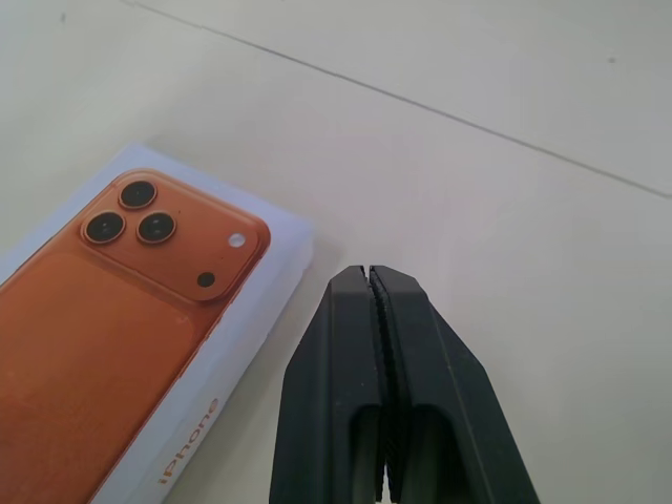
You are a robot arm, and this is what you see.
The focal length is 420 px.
**What is the direct line distance between the lid at pixel (x=138, y=348) and the spot at (x=225, y=264)? A rough figure will do.**
36 mm

**Which is closer: the spot at (x=302, y=79), the lid at pixel (x=138, y=348)?**
the lid at pixel (x=138, y=348)

**Compute the depth of the spot at (x=44, y=287) in camera coordinates. A rough figure will do.**
131 mm

**Depth of the spot at (x=216, y=319) from the viewer? A rough figure will do.**
128 mm

**The spot at (x=27, y=428) nearer to the lens than the spot at (x=487, y=130)?**
yep

**How far from the camera would you say the spot at (x=225, y=264) is? A rough figure will do.**
137 mm

**Report the point-to-point distance between the spot at (x=44, y=287) and the spot at (x=216, y=319). A rough figure will do.**
57 mm

**I want to know how far the spot at (x=203, y=326) is from the camera. A rough figure will do.**
127 mm

